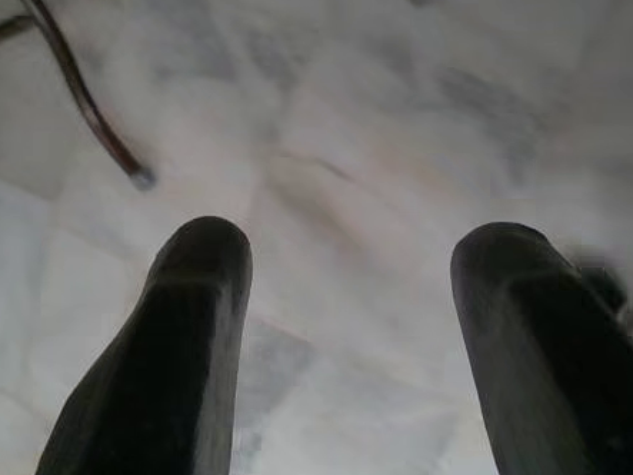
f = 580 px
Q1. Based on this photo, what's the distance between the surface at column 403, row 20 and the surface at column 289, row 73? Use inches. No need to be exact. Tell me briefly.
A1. Roughly 6 in in a straight line.

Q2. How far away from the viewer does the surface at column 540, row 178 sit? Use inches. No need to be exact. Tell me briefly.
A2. Looks like 24 in.

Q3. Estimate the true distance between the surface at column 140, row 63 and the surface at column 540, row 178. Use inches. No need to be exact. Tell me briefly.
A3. Straight line: 20 in.

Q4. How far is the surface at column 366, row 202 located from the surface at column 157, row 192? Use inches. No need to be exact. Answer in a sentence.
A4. My estimate is 11 in.

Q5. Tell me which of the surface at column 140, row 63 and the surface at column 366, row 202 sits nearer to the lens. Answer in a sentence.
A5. It looks like the surface at column 366, row 202 is nearer.

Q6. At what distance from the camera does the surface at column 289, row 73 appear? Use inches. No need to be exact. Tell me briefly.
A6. Close to 27 in.

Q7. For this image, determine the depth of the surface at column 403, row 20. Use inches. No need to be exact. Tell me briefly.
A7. Somewhere near 25 in.

